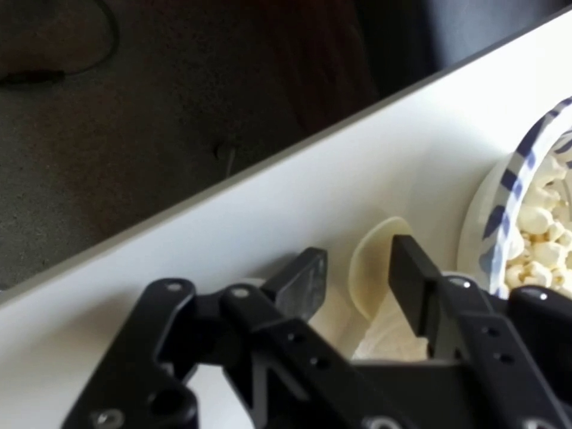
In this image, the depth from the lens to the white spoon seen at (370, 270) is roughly 171 mm.
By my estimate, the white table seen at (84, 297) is 121 mm from the camera.
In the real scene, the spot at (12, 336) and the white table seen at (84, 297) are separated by 20 mm, point to point.
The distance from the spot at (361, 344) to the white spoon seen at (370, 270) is 31 mm.
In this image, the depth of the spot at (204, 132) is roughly 895 mm.
